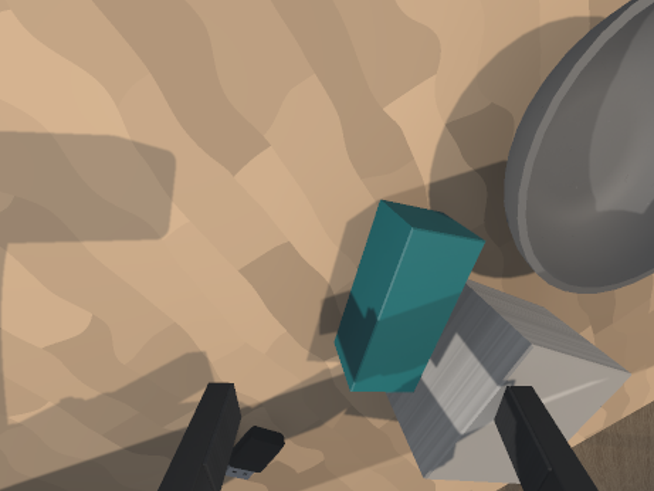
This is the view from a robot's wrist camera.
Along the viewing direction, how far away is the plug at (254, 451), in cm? approximately 16.4 cm
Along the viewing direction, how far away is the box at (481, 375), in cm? approximately 12.4 cm
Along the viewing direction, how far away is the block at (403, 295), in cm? approximately 11.3 cm
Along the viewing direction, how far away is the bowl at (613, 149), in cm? approximately 13.7 cm
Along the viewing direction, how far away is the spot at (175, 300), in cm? approximately 13.0 cm
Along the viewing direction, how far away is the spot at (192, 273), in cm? approximately 12.6 cm
